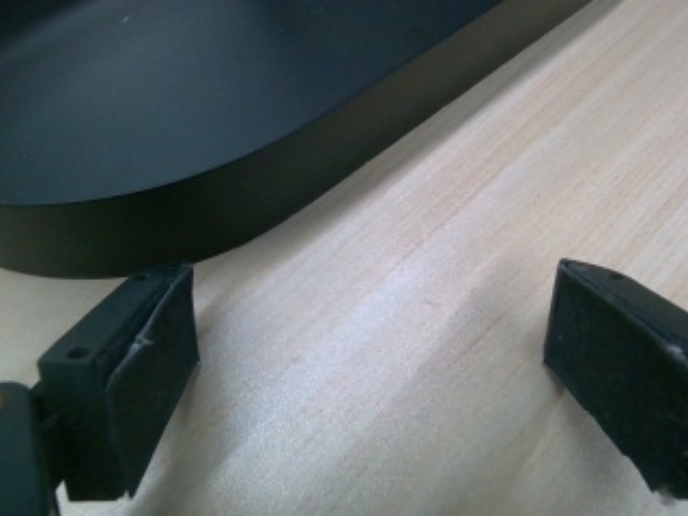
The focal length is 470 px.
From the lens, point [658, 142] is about 5.5 inches away.
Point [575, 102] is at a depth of 5.8 inches.
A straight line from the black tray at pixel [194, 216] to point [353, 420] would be 2.2 inches long.
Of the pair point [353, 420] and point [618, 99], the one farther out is point [618, 99].
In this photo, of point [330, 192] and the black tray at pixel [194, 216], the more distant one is point [330, 192].
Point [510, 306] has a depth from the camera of 4.5 inches.
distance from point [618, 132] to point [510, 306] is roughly 2.7 inches
